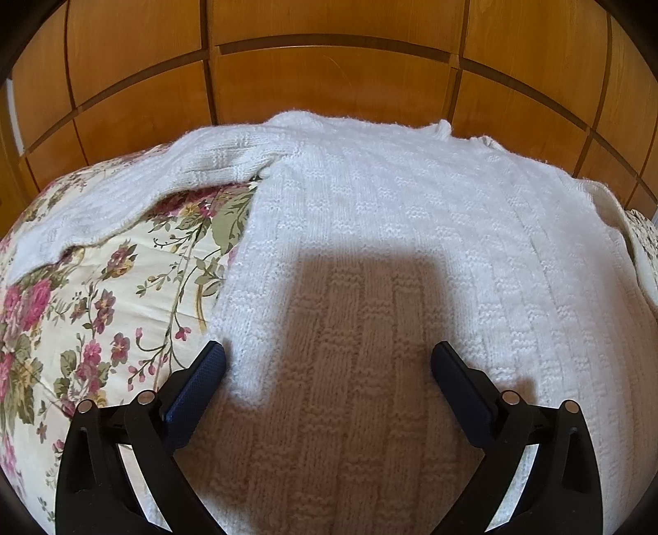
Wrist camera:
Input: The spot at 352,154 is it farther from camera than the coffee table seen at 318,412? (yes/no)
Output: No coffee table in view.
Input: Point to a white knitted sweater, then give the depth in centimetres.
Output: 391,231, 14.9 cm
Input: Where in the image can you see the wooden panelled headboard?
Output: 329,74
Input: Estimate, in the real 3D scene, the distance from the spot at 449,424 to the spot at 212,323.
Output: Roughly 11.9 cm.
